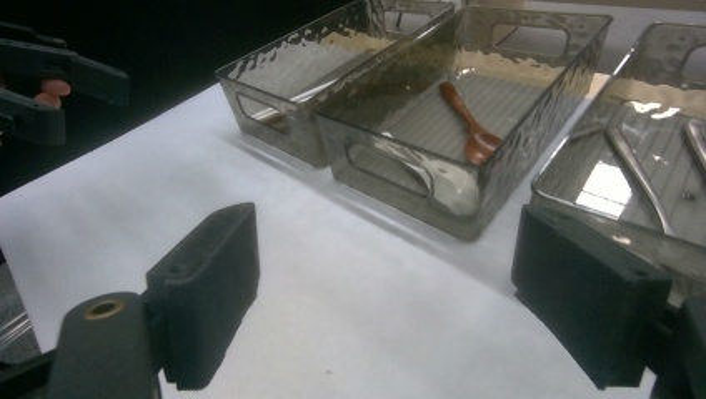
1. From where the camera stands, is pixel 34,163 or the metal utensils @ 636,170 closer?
The metal utensils @ 636,170.
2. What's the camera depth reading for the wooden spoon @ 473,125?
Approximately 13.9 in.
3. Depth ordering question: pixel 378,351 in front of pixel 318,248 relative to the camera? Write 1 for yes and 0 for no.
1
